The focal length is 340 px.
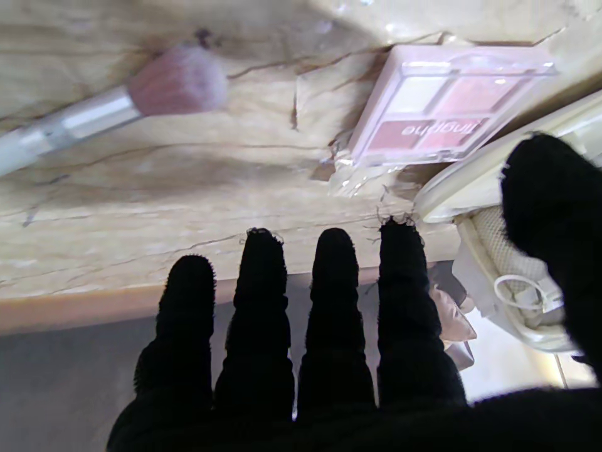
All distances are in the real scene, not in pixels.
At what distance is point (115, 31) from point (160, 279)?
309mm

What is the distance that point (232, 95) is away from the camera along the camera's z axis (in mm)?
121

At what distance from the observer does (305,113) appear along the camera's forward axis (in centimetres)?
13.9

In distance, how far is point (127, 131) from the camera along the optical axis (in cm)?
13.0

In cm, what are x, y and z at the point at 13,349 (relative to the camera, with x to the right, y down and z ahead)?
(-25.6, 11.0, 31.0)

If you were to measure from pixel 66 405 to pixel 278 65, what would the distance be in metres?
0.354

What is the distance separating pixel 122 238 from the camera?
0.764 ft

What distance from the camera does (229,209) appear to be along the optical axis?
220mm

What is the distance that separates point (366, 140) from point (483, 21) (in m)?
0.060

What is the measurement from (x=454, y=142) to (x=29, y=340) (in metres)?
0.387

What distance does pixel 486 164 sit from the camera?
174 mm

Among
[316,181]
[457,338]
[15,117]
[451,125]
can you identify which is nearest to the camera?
[15,117]

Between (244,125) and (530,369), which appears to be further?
(530,369)

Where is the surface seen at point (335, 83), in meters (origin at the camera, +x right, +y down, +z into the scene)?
(0.013, -0.052, 0.125)

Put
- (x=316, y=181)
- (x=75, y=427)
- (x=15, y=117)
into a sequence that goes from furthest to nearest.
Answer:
1. (x=75, y=427)
2. (x=316, y=181)
3. (x=15, y=117)

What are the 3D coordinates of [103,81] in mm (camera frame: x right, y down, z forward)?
(-60, -44, 105)

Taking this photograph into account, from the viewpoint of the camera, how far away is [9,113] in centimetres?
11.1

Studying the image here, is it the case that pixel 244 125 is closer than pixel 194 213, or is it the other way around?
pixel 244 125

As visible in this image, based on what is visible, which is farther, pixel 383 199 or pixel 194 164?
pixel 383 199

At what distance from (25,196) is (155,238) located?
0.300ft

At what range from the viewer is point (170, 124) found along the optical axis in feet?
0.426

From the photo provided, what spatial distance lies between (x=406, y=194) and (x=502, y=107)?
0.385 ft

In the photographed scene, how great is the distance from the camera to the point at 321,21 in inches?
3.85
